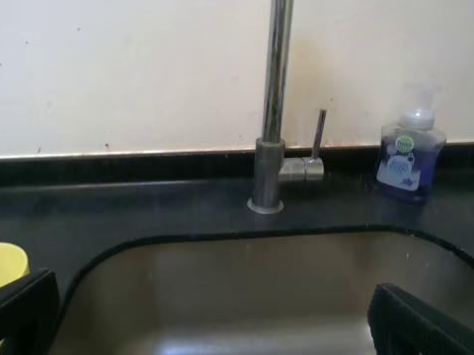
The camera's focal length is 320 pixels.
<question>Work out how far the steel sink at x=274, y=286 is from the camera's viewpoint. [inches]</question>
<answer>~16 inches</answer>
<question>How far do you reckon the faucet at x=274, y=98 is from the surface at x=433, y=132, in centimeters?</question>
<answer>~25 centimeters</answer>
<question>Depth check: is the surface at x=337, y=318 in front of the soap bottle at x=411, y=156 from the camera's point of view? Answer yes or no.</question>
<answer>yes</answer>
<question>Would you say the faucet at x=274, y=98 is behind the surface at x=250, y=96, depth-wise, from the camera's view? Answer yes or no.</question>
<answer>no</answer>
